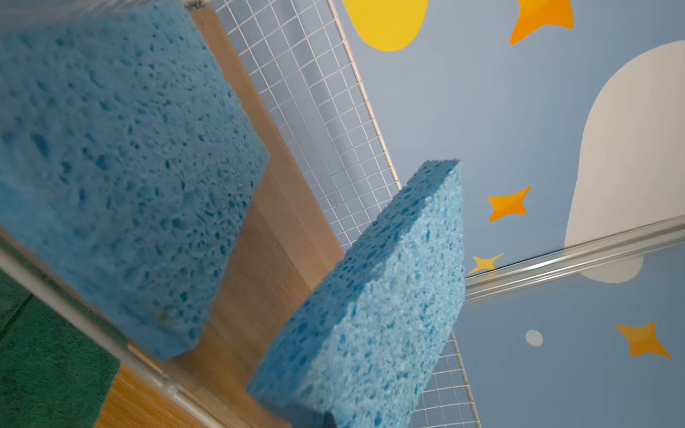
Operator: Which is the closer of the two, point 124,157 or point 633,164?
Robot: point 124,157
Operator: Looking at this photo, what's the depth of point 47,146? No need to be exact.
Robot: 3 inches
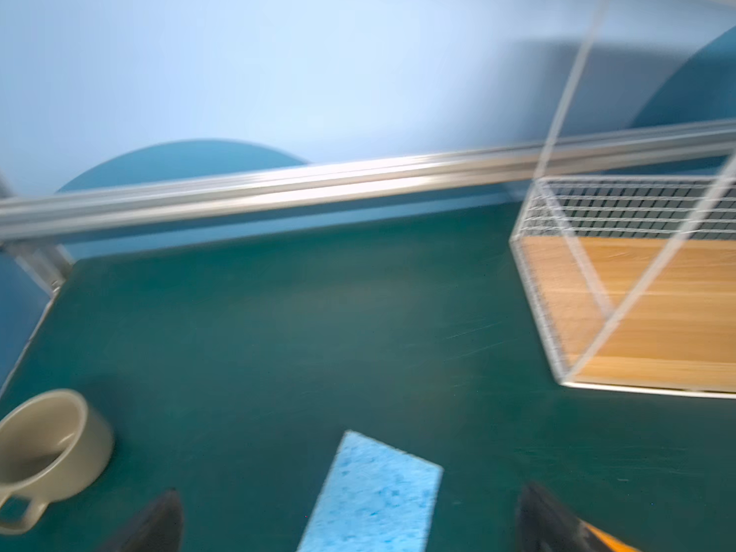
Operator: Which is the closer of the two, point 531,395 or point 333,497?
Robot: point 333,497
Operator: Looking at this photo, what's the depth of point 266,176? No need to be exact.
Robot: 14 inches
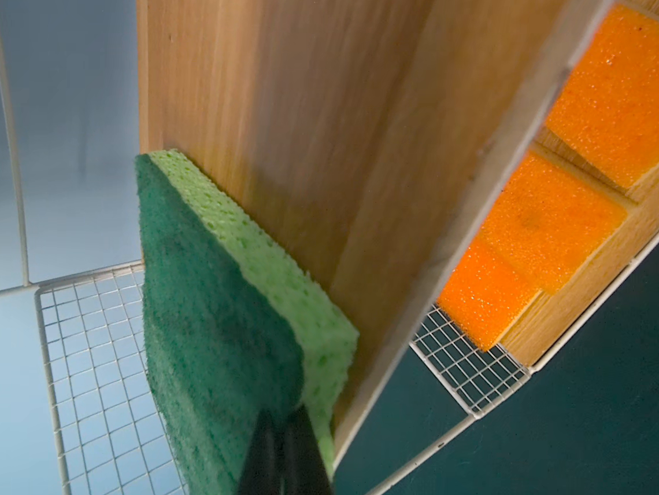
Operator: Which is the closer of the two, point 656,475 or point 231,102?
Robot: point 231,102
Operator: Looking at this photo, what's the depth of point 473,492? No need to be exact.
Robot: 16 inches
